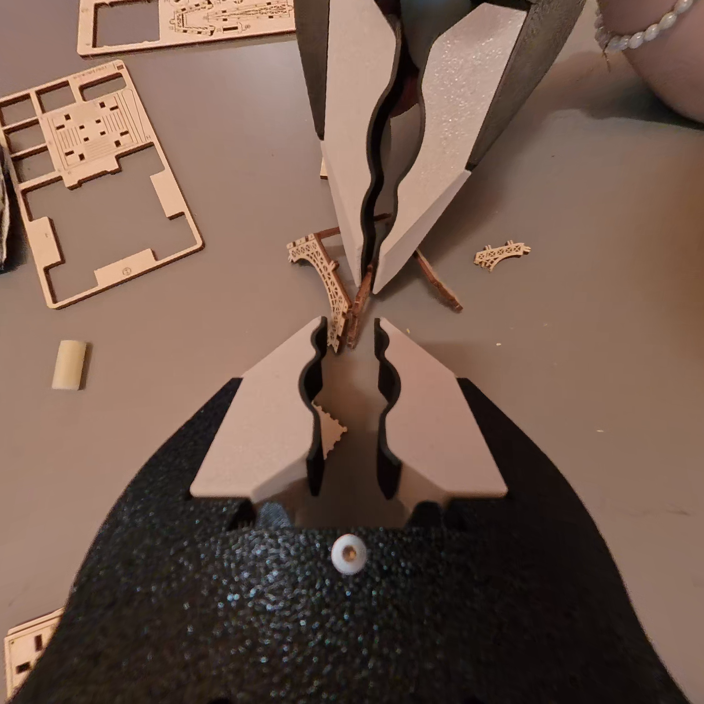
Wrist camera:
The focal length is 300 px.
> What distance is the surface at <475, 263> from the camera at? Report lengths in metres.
0.172
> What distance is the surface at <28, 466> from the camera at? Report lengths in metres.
0.146
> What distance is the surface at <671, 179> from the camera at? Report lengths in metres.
0.187
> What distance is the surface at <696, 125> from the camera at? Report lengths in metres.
0.197
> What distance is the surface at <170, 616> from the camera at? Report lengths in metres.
0.043
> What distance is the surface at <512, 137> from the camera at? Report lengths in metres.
0.195
